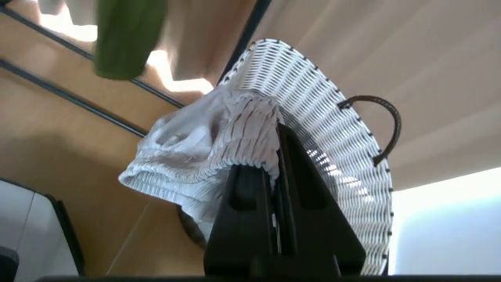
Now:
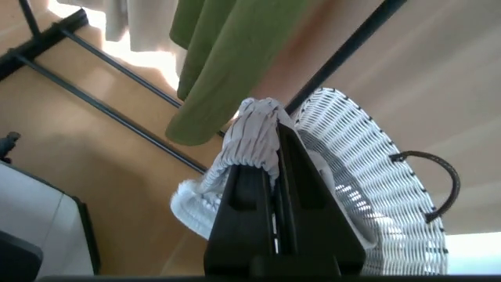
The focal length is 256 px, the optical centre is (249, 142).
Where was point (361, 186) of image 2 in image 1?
[316, 141]
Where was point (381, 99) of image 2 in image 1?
[331, 51]
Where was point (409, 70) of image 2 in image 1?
[352, 16]
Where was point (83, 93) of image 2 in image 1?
[21, 70]
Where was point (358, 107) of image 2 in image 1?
[304, 57]
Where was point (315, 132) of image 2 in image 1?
[268, 91]
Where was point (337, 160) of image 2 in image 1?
[291, 117]
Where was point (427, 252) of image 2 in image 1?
[375, 195]
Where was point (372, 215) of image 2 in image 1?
[328, 168]
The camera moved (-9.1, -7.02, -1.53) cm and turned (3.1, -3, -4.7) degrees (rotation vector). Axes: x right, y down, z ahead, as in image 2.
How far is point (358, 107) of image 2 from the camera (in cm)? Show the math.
Match in image 1: (304, 57)
Lens distortion: small
Corrected for the turn = (304, 57) rotated by (-3.1, 3, 4.7) degrees = (323, 76)
Disparity in x = 323 − 358 = -35 px
Pixels from centre = 323 − 249 = 74 px
Depth = (focal length × move right − pixels from centre × move ahead) ÷ disparity = (256 × (-9.1) − 74 × (-1.53)) ÷ (-35) = (-2329.6 − (-113.22)) ÷ (-35) = -2216.38 ÷ (-35) = 63.3 cm
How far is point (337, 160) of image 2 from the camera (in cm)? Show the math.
Match in image 1: (291, 117)
Lens distortion: small
Corrected for the turn = (291, 117) rotated by (-3.1, 3, 4.7) degrees = (306, 135)
Disparity in x = 306 − 337 = -31 px
Pixels from centre = 306 − 249 = 57 px
Depth = (focal length × move right − pixels from centre × move ahead) ÷ disparity = (256 × (-9.1) − 57 × (-1.53)) ÷ (-31) = (-2329.6 − (-87.21)) ÷ (-31) = -2242.39 ÷ (-31) = 72.3 cm
